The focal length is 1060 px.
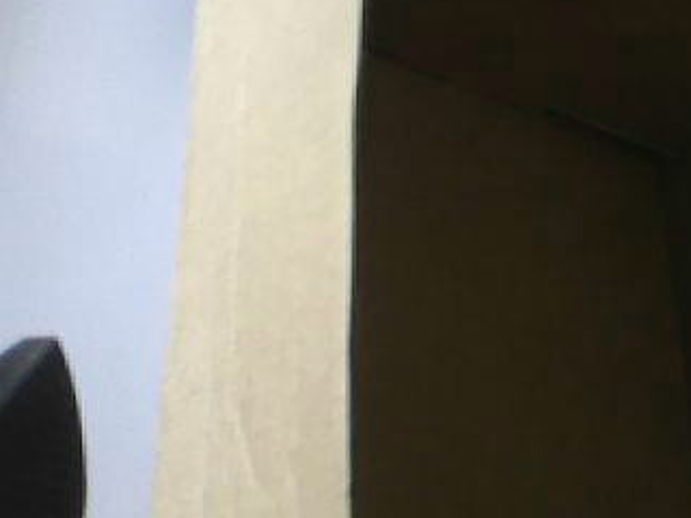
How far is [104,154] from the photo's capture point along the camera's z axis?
106.15 inches

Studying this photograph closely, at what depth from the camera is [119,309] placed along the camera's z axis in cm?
239.8

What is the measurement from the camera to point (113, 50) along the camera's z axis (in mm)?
2825

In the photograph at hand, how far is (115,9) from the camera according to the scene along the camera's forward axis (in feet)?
9.484

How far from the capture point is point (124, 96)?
8.847 feet

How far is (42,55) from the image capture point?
325.9cm

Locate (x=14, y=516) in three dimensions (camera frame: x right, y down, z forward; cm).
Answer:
(-3.1, 2.4, 10.8)

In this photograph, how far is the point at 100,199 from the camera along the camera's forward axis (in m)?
2.638

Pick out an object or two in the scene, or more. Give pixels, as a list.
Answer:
- box (538, 26)

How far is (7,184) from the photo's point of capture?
3.179m

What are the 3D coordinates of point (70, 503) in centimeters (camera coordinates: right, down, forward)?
(-2.9, 2.6, 12.2)
